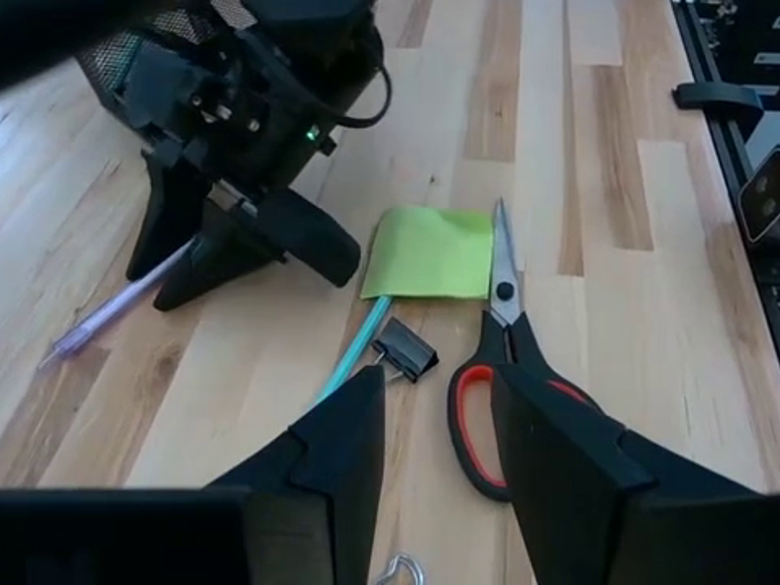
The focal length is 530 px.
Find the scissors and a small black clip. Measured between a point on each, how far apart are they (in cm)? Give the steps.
Scissors: pixel (507, 346), depth ≈ 28.6 cm
Small black clip: pixel (410, 355), depth ≈ 28.1 cm
Offset across the image ≈ 5.3 cm
Depth offset = 28.6 − 28.1 = 0.5 cm
Total distance = √(offset across the image² + depth offset²) = √(5.3² + 0.5²) = 5.3 cm
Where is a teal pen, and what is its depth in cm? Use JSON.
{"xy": [381, 307], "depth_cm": 30.6}
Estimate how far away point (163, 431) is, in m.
0.271
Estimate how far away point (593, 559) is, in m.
0.064
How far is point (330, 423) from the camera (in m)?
0.077
